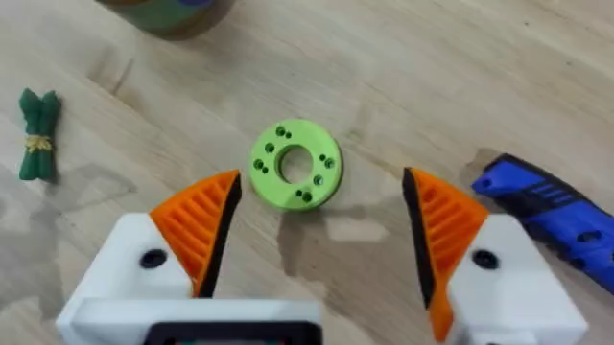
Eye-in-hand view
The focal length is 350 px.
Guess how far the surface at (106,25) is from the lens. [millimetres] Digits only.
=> 409
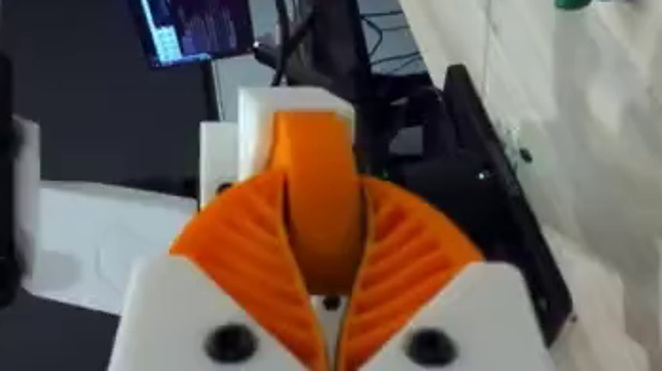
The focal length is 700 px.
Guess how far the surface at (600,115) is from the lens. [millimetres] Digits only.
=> 334
